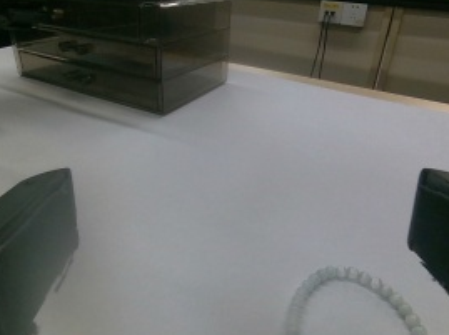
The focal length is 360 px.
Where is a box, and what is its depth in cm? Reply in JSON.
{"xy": [131, 45], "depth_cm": 34.6}
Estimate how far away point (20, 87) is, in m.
0.425
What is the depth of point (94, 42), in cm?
36.9
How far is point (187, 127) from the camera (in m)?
0.340
